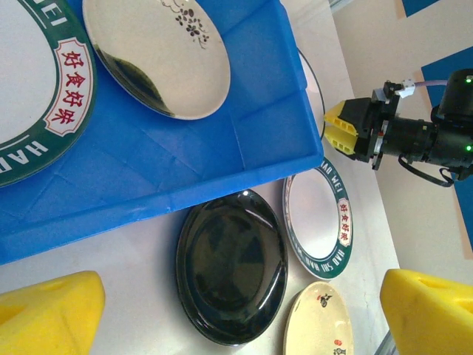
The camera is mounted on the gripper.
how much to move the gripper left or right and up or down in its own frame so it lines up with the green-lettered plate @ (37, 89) Shift 13.4 cm left and 4.2 cm up.
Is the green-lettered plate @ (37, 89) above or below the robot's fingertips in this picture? The green-lettered plate @ (37, 89) appears above the robot's fingertips in the picture.
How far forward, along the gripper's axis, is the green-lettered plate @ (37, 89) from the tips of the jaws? Still 12.5 cm.
